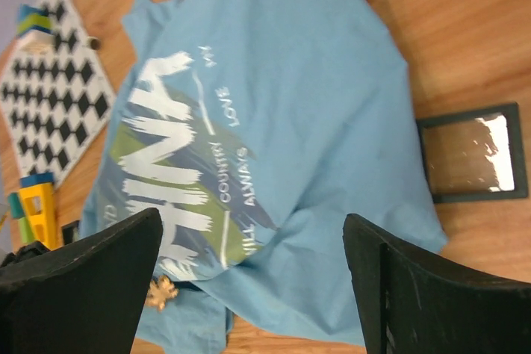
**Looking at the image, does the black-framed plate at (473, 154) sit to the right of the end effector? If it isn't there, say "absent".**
yes

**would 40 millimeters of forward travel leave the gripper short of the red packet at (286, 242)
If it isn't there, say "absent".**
absent

